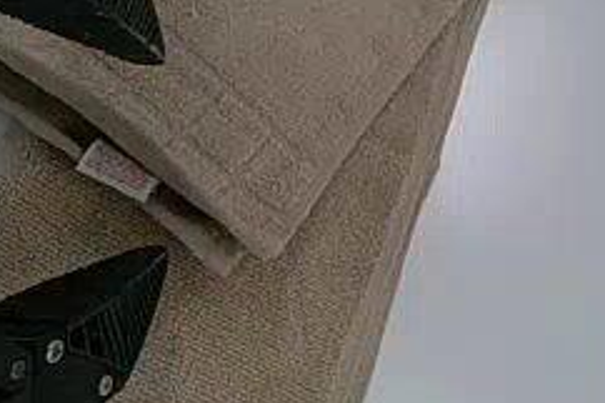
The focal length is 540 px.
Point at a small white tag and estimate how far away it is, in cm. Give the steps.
Pixel: (118, 168)
Edge pixels: (85, 151), (148, 196)
Span in pixels = sqrt((148 - 85)^2 + (196 - 151)^2) = 77 px
True span ≈ 2.8 cm
Depth = focal length * true span / span in pixels = 540 * 2.8 / 77 = 19.6 cm
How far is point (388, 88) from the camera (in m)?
0.283
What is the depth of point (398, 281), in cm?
26.7
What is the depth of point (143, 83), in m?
0.220
